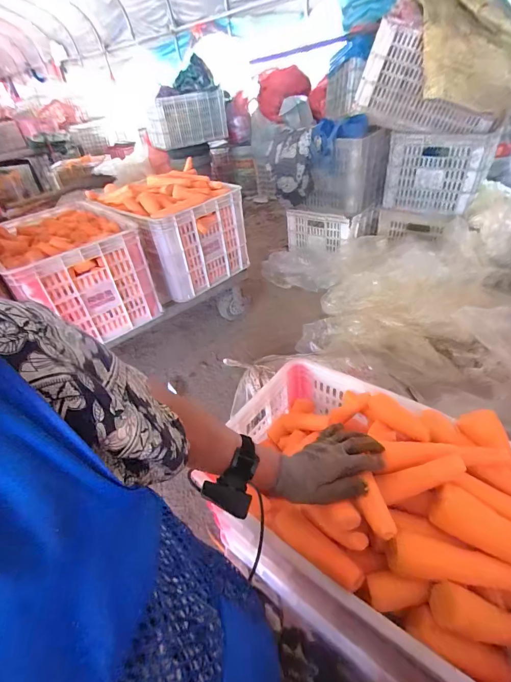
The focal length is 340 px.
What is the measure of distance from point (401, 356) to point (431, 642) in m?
0.83

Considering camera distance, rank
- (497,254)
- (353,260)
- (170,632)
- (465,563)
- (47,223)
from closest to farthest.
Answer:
(170,632) → (465,563) → (47,223) → (497,254) → (353,260)

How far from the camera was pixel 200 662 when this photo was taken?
0.701 feet

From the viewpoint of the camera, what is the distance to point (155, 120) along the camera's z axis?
2190 mm

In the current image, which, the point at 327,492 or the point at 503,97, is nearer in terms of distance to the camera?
the point at 327,492

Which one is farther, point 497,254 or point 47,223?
point 497,254

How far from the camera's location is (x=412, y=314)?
1.19 meters

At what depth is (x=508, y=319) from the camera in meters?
1.01

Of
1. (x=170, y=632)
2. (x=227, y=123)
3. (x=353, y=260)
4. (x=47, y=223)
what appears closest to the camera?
(x=170, y=632)

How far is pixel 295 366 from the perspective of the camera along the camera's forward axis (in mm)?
744

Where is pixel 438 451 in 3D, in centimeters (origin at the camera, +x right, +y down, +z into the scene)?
(26.9, 16.1, 49.7)

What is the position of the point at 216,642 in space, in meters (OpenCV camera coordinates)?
(-0.027, 0.208, 0.234)

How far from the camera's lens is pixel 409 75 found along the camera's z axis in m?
1.13

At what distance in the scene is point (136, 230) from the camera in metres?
0.93

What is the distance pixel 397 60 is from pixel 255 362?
42.91 inches

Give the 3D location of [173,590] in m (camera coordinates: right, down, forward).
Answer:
(-0.056, 0.172, 0.234)

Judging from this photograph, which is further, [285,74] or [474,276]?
[285,74]

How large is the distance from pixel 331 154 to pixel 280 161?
20.3 cm

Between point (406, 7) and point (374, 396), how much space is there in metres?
1.32

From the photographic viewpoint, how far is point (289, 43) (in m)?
2.17

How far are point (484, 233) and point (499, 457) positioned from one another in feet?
3.04

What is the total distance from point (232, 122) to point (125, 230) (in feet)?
6.72

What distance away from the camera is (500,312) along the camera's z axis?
1018 millimetres
